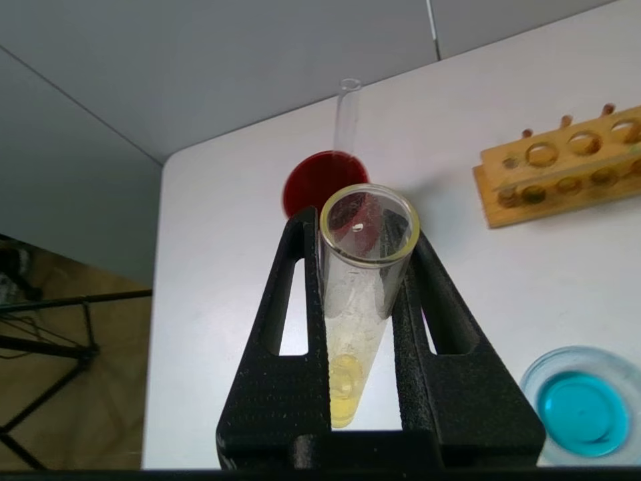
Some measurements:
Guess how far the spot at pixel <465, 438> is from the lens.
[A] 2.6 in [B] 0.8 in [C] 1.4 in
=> A
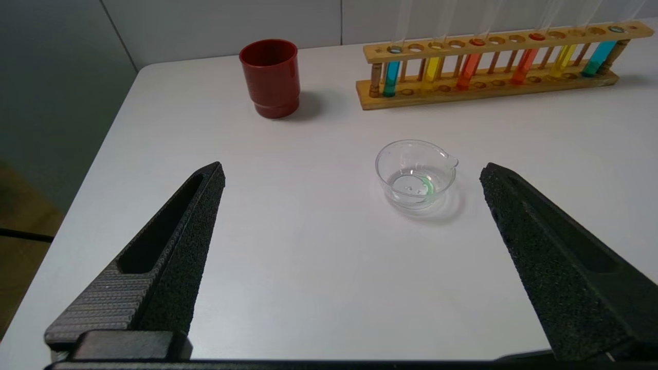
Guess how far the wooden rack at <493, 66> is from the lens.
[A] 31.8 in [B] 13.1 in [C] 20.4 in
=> C
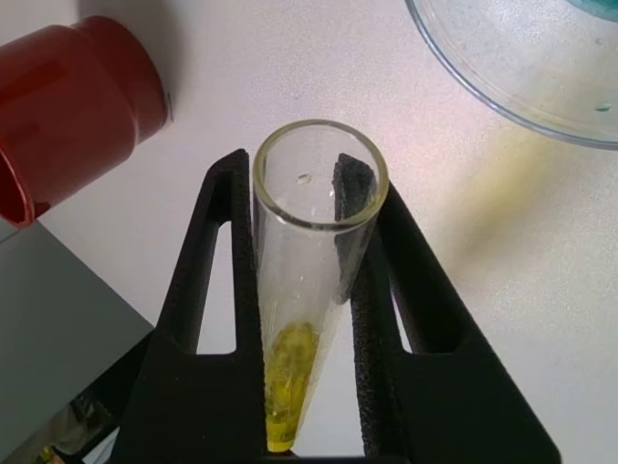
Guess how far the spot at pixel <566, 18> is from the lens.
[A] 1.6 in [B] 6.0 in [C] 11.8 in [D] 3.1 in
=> B
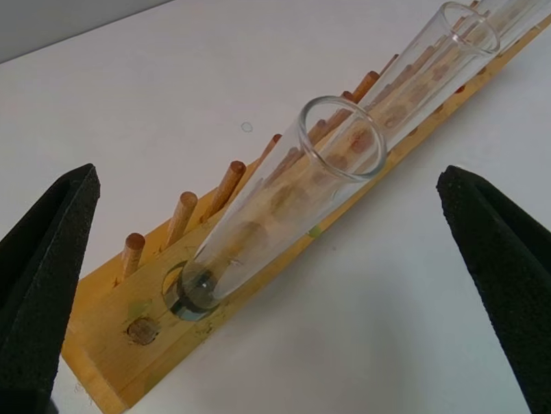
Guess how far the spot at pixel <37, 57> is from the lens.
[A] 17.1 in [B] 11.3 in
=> B
